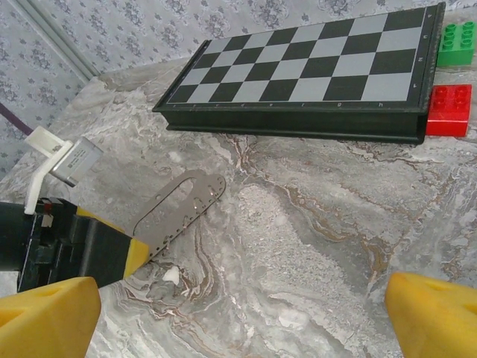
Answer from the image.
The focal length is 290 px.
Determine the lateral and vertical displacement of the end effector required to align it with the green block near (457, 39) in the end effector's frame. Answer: 24.2 centimetres right, 7.6 centimetres up
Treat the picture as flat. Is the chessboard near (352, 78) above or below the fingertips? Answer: Above
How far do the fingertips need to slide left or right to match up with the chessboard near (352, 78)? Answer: 12.3 centimetres right
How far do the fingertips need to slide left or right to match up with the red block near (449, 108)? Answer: 19.9 centimetres right
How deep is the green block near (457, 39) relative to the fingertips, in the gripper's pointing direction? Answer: 28.6 centimetres
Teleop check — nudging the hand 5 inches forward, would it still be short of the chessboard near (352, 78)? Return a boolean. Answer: True
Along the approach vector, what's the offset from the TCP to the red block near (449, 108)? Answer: 20.5 centimetres
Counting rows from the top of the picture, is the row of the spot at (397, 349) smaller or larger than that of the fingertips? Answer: Larger
